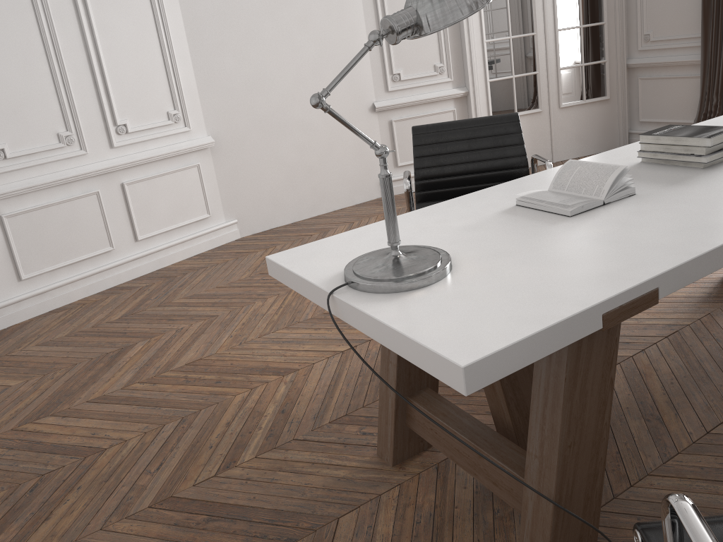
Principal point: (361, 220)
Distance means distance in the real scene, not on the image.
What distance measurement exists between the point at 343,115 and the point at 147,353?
271cm

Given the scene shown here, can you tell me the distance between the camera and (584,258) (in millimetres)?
1469

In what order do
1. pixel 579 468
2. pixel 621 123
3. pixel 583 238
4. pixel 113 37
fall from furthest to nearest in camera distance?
pixel 621 123 → pixel 113 37 → pixel 583 238 → pixel 579 468

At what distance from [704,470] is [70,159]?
367 cm

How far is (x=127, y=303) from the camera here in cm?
379

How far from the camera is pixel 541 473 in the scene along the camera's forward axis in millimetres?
1434

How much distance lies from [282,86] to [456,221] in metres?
3.22

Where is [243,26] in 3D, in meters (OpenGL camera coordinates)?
(-0.87, 1.43, -4.58)

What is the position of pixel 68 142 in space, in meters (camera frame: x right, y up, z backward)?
(-1.81, 0.48, -3.87)

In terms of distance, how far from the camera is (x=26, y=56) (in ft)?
12.0

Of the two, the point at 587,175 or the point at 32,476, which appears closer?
the point at 587,175

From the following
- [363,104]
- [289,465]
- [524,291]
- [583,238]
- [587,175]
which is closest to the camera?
[524,291]

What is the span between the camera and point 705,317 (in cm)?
263

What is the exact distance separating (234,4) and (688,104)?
3.90 metres

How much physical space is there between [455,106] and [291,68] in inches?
59.2

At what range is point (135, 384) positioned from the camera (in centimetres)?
278

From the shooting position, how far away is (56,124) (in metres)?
3.82

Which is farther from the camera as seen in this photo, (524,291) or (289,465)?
(289,465)

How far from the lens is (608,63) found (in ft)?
18.7

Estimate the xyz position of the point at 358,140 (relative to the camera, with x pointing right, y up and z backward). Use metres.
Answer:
(-0.03, 0.67, -5.23)

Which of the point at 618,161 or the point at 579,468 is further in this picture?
the point at 618,161

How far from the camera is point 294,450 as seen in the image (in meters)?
2.16

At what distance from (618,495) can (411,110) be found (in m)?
4.01
